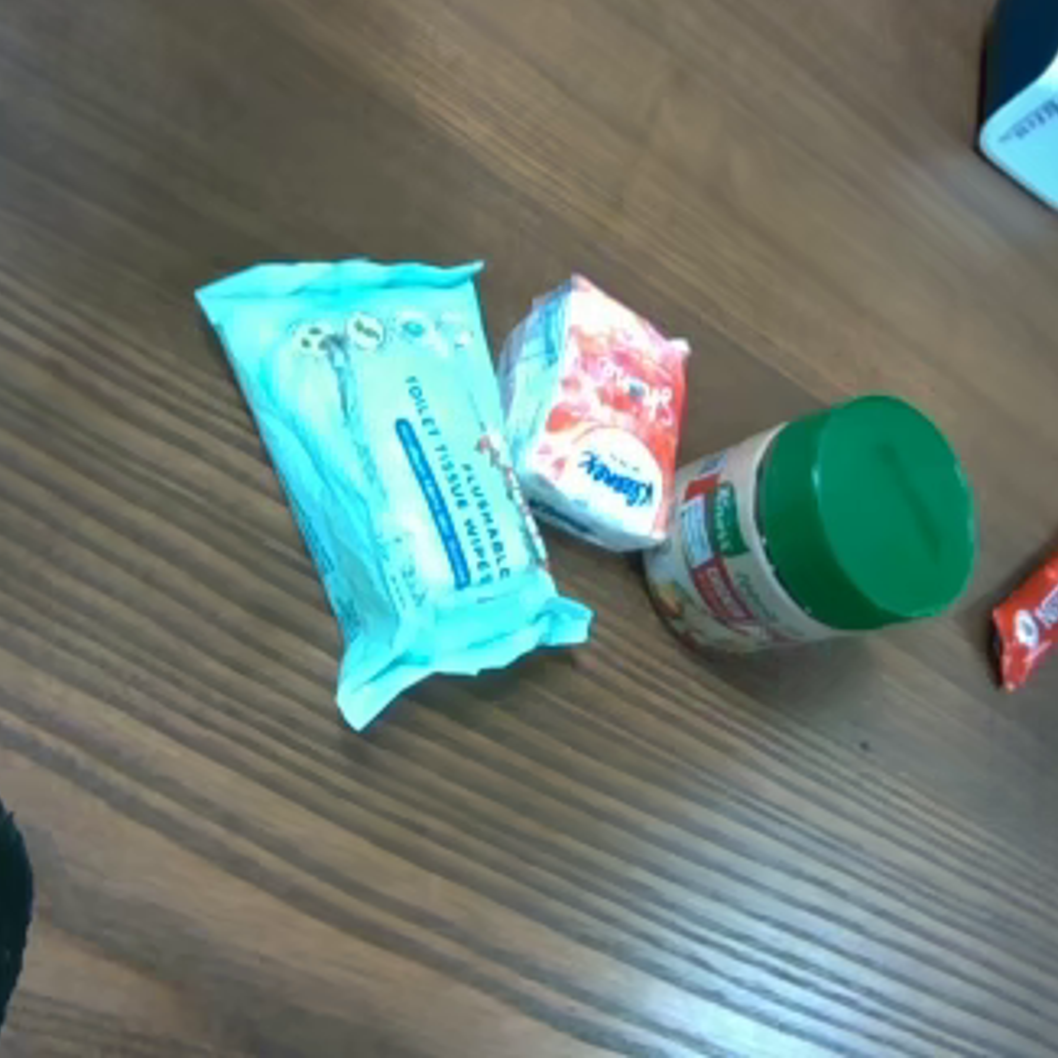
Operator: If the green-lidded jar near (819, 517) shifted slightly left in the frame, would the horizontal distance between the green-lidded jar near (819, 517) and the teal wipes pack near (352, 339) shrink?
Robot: yes
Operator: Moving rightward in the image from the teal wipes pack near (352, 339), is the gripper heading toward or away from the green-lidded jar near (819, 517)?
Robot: toward
